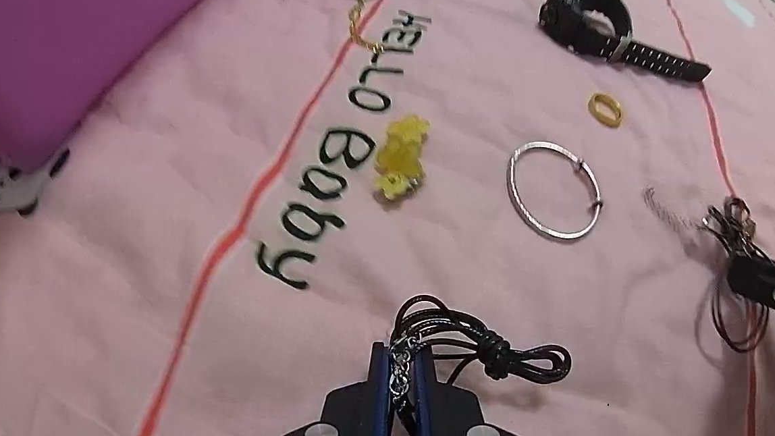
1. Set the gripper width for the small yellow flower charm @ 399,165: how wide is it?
19mm
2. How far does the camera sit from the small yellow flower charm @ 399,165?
174mm
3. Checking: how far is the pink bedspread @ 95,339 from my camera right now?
131mm
